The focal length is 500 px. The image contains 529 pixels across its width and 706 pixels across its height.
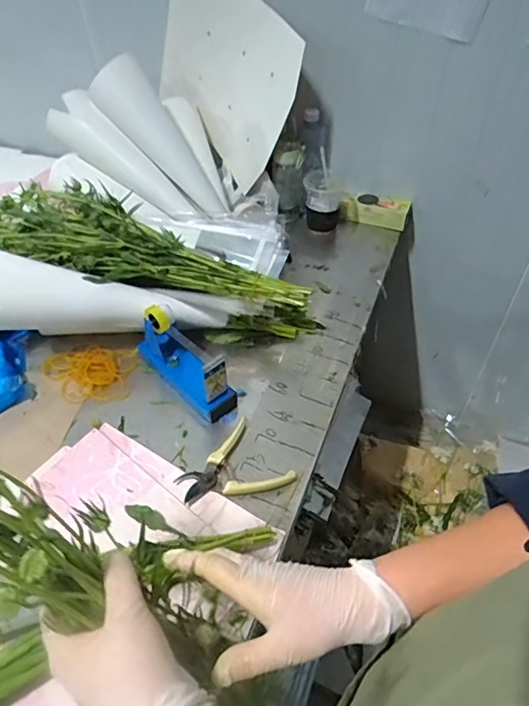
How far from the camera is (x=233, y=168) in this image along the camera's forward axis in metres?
1.09

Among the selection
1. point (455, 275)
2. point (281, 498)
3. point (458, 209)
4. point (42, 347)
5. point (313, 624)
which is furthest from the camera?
point (455, 275)

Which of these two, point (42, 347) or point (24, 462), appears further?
point (42, 347)

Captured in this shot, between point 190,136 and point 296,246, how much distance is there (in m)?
0.32

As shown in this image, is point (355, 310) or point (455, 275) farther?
point (455, 275)

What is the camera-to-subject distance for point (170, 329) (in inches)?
30.58

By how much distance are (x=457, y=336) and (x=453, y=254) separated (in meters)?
0.24

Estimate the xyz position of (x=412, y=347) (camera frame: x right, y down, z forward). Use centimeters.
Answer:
(38.7, -1.3, 129.9)

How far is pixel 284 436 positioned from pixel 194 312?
0.26 metres

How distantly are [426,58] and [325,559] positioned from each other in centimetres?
108.1

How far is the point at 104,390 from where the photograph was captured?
80.9 cm

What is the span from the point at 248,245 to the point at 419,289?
0.49 metres

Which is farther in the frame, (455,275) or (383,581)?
(455,275)

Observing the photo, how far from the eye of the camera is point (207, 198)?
0.98 meters

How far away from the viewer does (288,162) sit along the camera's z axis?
3.251ft

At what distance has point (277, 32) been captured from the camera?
2.771 feet

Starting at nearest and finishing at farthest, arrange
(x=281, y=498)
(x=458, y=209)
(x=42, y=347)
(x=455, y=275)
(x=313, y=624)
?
(x=313, y=624), (x=281, y=498), (x=42, y=347), (x=458, y=209), (x=455, y=275)

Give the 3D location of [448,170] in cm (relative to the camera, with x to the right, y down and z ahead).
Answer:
(34.6, -34.3, 93.4)

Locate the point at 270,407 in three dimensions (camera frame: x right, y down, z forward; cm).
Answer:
(1.0, 8.9, 80.4)

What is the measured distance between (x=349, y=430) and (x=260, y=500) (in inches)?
25.81

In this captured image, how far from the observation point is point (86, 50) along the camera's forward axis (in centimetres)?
113.7

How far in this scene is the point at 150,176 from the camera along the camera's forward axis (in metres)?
0.97

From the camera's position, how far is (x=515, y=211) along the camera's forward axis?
953mm
